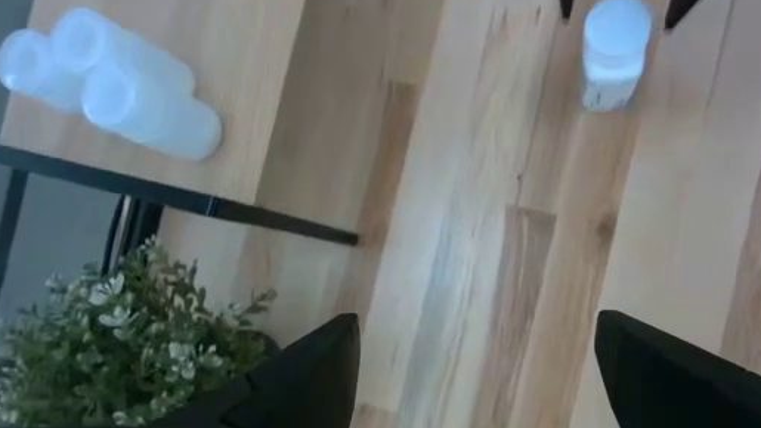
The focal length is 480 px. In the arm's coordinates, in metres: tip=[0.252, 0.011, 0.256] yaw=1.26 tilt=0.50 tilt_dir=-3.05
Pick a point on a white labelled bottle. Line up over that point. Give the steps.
White labelled bottle: pixel (616, 27)
Where the gripper would land: (522, 312)
Gap right in the image ≈ 0.064 m
Gap up in the image ≈ 0.173 m
Image right, in the arm's axes = (cos(yaw), sin(yaw)) = (cos(1.26), sin(1.26)) = (0.306, 0.952)
Image up, in the arm's axes = (-sin(yaw), cos(yaw)) = (-0.952, 0.306)
Move = gap right × image right + gap up × image up = 0.064 × (0.306, 0.952) + 0.173 × (-0.952, 0.306) = (-0.145, 0.114) m
Target = tip + move = (0.252, 0.011) + (-0.145, 0.114) = (0.107, 0.125) m
Distance to move = √((-0.145)² + 0.114²) = 0.184 m
Already lined up (within 0.02 m)? 0.184 ≥ 0.02, so no
